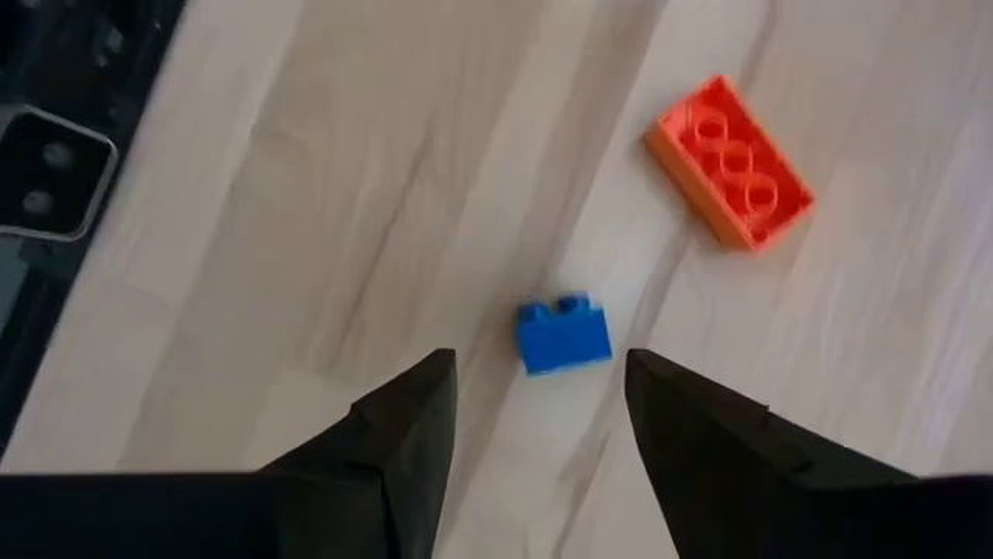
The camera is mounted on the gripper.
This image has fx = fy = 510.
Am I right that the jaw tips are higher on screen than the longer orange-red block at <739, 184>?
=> no
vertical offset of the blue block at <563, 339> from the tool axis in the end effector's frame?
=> down by 2.7 cm
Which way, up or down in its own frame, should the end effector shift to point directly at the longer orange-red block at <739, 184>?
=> up
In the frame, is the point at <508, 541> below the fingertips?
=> yes
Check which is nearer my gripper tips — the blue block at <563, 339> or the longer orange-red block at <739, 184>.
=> the blue block
